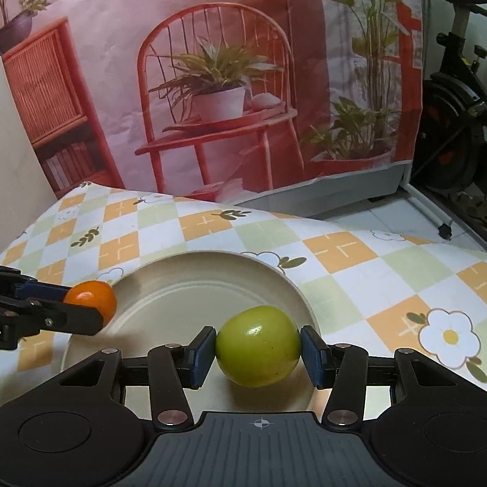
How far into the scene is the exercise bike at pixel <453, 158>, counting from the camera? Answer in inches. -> 33.7 in
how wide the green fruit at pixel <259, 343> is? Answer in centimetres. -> 4.1 cm
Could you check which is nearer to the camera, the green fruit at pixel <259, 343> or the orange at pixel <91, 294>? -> the green fruit
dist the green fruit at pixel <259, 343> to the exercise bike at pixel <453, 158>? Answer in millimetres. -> 1128 mm
